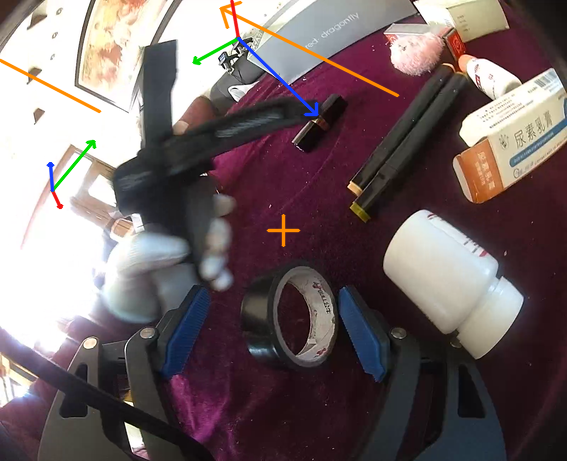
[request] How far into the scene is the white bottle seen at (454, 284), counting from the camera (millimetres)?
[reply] 55 mm
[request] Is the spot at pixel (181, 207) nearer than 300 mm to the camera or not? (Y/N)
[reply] Y
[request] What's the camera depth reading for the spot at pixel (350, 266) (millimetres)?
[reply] 127 mm
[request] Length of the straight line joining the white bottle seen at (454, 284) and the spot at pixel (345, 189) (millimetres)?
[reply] 111 mm
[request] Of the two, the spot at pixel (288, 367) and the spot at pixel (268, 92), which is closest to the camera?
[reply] The spot at pixel (288, 367)
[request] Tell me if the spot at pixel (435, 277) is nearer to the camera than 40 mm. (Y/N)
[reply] N
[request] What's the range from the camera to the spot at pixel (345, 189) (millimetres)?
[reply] 154 mm
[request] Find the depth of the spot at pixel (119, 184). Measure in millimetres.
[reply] 105 mm
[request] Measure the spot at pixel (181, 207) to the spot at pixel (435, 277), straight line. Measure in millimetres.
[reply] 141 mm
